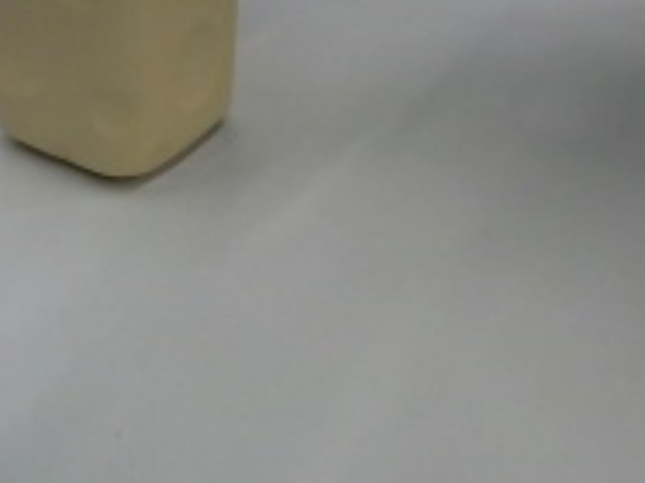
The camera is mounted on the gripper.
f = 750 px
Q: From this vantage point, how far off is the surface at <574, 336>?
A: 0.256 m
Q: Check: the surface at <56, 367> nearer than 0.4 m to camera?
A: yes
